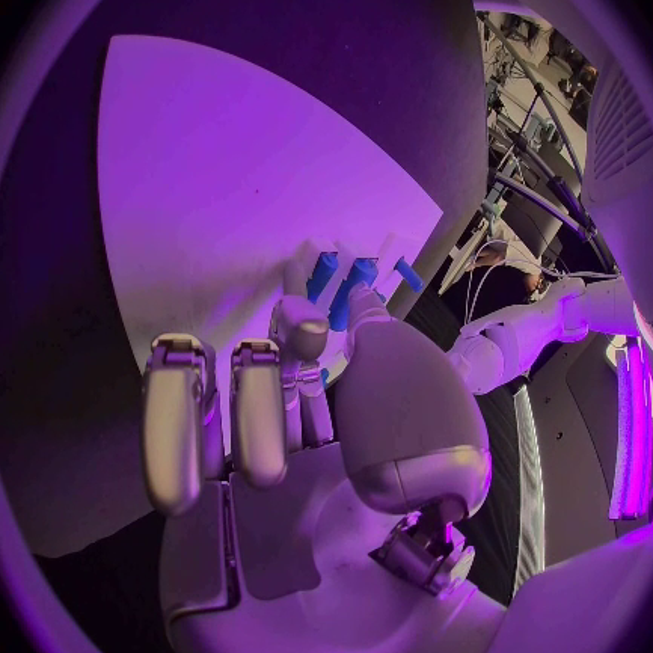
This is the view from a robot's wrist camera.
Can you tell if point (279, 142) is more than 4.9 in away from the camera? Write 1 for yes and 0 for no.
0
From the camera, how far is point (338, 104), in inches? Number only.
3.1
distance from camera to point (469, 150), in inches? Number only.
8.1
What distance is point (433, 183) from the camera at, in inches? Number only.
7.8
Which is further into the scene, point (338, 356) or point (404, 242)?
point (338, 356)
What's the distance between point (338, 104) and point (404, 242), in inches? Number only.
7.5
